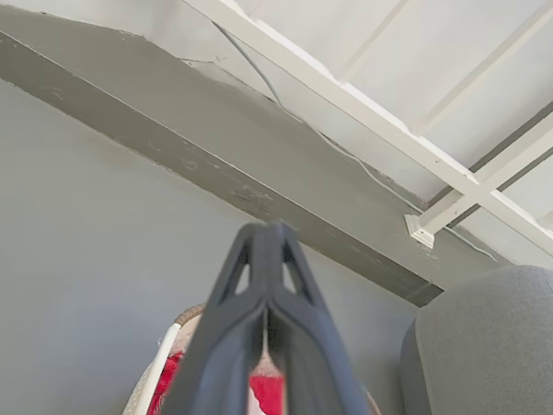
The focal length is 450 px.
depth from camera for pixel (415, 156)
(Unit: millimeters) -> Roughly 868 mm
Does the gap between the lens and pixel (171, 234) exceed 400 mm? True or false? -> True
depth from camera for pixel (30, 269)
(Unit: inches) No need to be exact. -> Roughly 20 in
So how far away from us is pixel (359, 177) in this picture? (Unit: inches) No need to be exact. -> Roughly 40 in
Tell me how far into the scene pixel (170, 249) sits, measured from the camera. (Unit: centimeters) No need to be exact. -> Roughly 65 cm
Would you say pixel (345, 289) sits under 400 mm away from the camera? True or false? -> False
